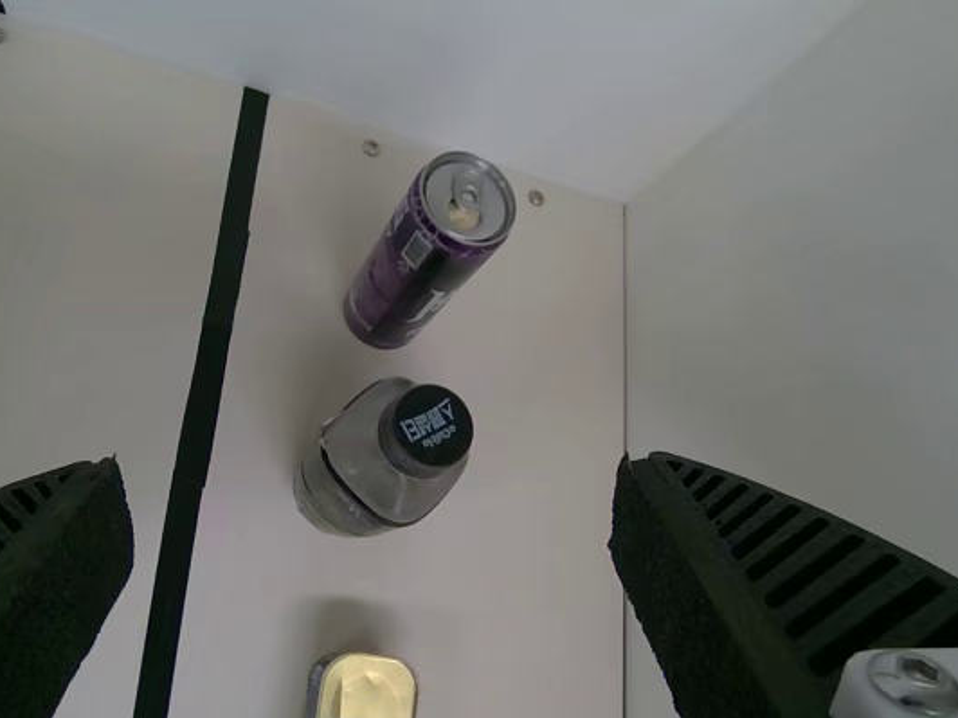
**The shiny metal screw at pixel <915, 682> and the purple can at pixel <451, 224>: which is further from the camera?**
The purple can

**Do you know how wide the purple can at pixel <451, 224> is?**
5.2cm

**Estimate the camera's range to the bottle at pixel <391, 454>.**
31.0cm

